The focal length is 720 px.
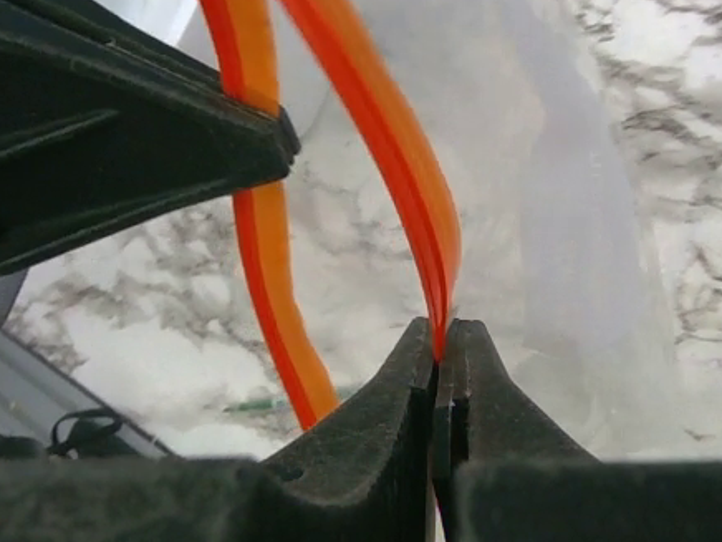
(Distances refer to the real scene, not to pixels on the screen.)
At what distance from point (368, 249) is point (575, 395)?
16.5 centimetres

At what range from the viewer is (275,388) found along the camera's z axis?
483 mm

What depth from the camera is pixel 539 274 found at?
1.295 ft

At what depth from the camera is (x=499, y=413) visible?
93mm

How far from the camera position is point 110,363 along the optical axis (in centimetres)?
57.9

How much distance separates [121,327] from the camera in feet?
1.909

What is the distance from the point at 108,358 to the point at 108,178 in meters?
0.445

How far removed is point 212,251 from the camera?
0.545m

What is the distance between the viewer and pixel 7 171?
16.8 cm

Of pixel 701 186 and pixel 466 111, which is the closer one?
pixel 701 186

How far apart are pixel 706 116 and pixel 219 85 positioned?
0.294 metres

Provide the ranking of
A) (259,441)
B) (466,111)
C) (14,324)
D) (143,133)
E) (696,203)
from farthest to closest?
(14,324)
(259,441)
(466,111)
(696,203)
(143,133)

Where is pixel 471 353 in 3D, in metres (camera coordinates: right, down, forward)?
(0.019, 0.014, 0.119)

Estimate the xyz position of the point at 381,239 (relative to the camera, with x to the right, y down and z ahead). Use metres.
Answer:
(0.015, -0.020, 0.461)

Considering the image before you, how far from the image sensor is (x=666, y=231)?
0.358 m

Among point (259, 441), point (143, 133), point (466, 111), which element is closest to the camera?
point (143, 133)

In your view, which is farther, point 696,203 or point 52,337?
point 52,337

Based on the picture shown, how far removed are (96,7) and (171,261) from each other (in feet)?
1.357

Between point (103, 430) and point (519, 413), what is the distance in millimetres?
519

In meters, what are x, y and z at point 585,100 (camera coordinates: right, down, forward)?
(0.130, -0.099, 0.400)

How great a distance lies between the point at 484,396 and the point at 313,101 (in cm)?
42.5

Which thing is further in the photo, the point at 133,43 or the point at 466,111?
the point at 466,111

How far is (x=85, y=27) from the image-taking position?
16.0 centimetres
